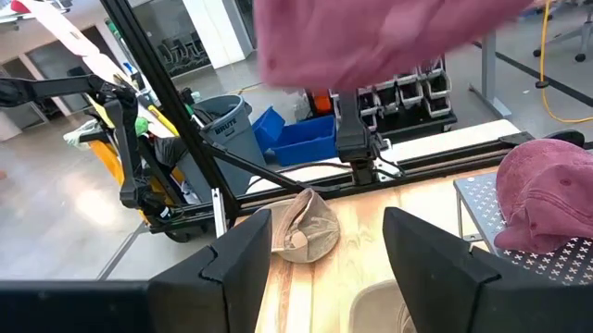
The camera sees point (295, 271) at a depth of 24 in.
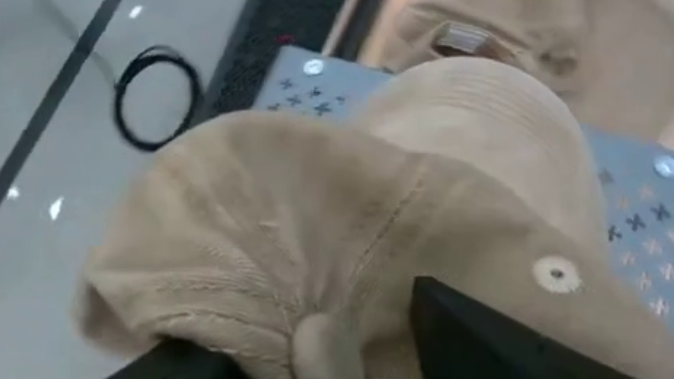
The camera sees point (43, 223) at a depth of 52 in.
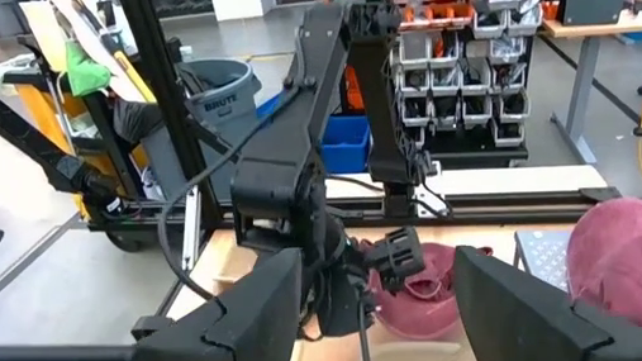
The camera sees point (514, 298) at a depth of 3 in.
